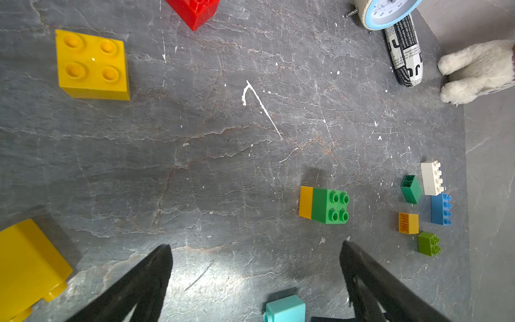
Q1. When the yellow brick near <92, 62> is the comparison point, does the light blue lego brick near <285, 310> sit farther from the camera or closer to it?
A1. farther

Q2. Assuming the yellow brick near <92, 62> stays put, should the green lego brick near <330, 212> be carried down or up in the picture to reach it?
A2. up

Q3. To put the green lego brick near <330, 212> where the yellow brick near <92, 62> is, should it go right or left in the photo?
A3. left

Q4. in this photo, which way does the light blue lego brick near <285, 310> have to slide to end up at the yellow brick near <92, 62>: right or left?
A4. left

Q5. Would the gripper's fingertips be short of the green lego brick near <330, 212> after a 40 mm push forward?
A5. Yes

Q6. in the photo, does the light blue lego brick near <285, 310> have to go down or up to get to the green lego brick near <330, 212>?
A6. up

